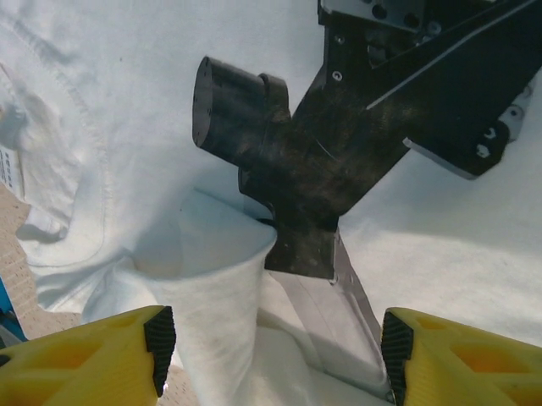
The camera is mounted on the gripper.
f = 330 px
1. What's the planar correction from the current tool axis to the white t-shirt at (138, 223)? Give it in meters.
0.077 meters to the left / 0.022 meters down
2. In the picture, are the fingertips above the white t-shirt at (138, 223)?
no
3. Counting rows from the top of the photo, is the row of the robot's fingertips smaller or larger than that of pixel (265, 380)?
smaller
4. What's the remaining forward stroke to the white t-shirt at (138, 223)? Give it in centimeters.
9.0 centimeters
